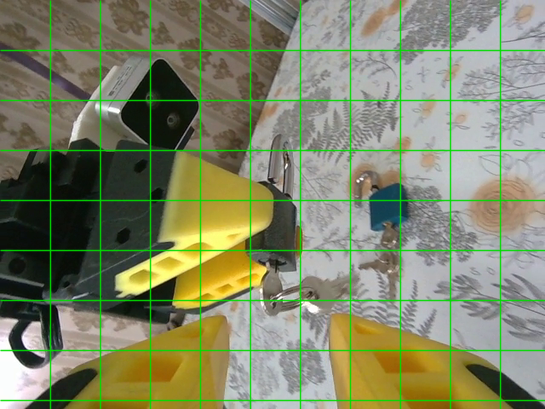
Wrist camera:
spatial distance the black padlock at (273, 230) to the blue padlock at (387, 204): 204 millimetres
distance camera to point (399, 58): 377 millimetres
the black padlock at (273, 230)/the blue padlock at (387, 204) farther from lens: The blue padlock
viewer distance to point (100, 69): 615 millimetres
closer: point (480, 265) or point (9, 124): Point (480, 265)
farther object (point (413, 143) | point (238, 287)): Point (413, 143)
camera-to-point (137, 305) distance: 154 millimetres
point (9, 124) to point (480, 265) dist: 706 millimetres
